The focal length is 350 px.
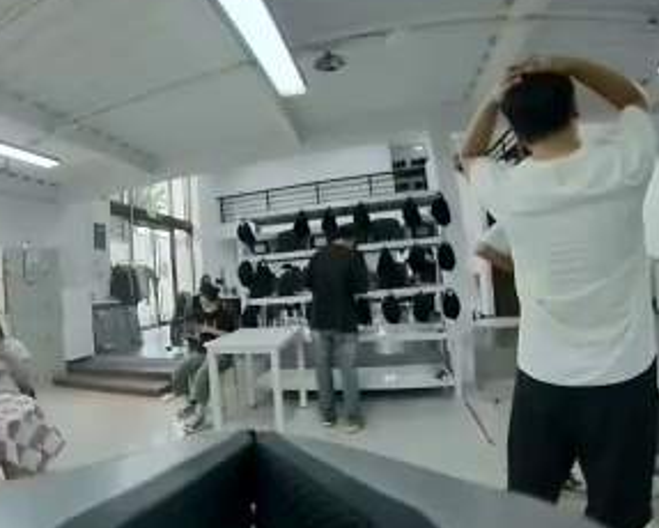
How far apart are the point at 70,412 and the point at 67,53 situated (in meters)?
3.42

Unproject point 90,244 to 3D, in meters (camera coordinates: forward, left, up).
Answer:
(4.890, 3.939, 0.323)

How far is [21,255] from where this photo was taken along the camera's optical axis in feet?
11.47

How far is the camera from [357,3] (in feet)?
6.89

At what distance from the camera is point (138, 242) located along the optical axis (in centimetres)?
498.2

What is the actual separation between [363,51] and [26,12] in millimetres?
2543

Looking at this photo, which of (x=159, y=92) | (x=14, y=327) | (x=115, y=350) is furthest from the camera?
(x=115, y=350)

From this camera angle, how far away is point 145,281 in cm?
515.6

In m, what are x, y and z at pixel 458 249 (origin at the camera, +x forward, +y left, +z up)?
(3.402, -1.265, 0.143)

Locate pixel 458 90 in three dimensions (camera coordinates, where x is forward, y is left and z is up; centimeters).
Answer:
(350.6, -143.2, 184.0)

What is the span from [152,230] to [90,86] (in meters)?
3.13

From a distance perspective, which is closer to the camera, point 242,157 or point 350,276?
point 350,276

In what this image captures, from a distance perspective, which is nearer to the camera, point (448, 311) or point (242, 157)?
point (448, 311)

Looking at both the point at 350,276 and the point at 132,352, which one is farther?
the point at 132,352

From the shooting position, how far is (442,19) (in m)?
2.34

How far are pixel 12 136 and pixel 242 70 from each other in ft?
8.44

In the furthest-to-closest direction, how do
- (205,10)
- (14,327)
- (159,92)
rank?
(14,327)
(159,92)
(205,10)

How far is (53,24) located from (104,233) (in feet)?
12.94

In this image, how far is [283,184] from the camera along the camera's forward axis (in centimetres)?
554.5

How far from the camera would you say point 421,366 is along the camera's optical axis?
3714 mm

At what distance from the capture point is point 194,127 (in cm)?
347.8

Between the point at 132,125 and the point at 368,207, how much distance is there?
2637mm

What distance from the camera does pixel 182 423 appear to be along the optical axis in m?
2.79
